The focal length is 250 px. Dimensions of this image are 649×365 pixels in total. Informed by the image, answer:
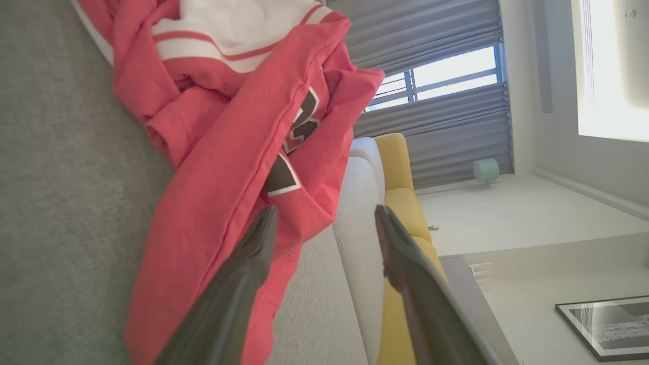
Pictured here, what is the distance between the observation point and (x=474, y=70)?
126.19 inches

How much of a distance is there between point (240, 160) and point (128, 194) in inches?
2.34

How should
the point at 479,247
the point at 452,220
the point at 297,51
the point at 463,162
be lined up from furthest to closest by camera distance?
the point at 463,162 → the point at 452,220 → the point at 479,247 → the point at 297,51

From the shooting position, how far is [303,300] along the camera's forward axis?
0.874ft

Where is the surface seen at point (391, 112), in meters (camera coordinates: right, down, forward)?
(0.936, -1.132, 3.438)

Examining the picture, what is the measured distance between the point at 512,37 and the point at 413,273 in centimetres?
401.2

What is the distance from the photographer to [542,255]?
1.719 meters

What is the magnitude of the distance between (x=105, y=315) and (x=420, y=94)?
391.4cm

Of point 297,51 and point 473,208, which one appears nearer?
point 297,51

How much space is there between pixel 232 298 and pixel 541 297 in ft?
7.328

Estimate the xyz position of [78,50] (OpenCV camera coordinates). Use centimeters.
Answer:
(-10.9, -6.3, 10.3)

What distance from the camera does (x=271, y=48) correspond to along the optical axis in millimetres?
136

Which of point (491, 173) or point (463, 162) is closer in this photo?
point (491, 173)

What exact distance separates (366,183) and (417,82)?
2.894 m

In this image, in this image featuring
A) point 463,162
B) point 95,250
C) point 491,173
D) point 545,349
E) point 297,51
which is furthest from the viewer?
point 463,162

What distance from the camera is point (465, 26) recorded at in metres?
2.981

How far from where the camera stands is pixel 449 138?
3.375m

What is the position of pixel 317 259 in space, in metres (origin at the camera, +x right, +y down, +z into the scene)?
(-0.009, 0.089, 0.330)

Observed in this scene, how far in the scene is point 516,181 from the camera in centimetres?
300.7

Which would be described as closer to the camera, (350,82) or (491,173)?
(350,82)

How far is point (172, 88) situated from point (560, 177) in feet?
12.372

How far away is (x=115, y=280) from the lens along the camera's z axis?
0.355 ft

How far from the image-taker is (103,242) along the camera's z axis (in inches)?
4.19
